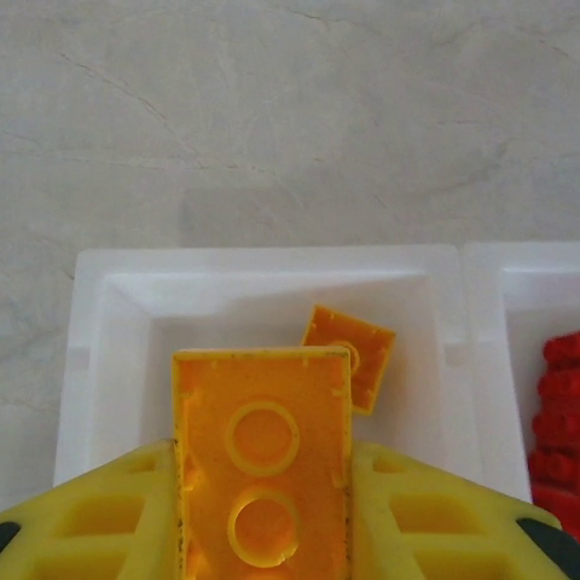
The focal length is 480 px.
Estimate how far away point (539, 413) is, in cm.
20.3
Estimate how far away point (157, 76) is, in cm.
26.0
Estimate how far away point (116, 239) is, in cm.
23.5
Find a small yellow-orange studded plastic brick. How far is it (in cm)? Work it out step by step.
Pixel: (261, 416)
Opposite edges: (178, 467), (349, 463)
Apparent span = sqrt((349 - 178)^2 + (467 - 463)^2) = 171 px
True span: about 2.9 cm
Depth = focal length * true span / apparent span = 480 * 2.9 / 171 = 8.1 cm
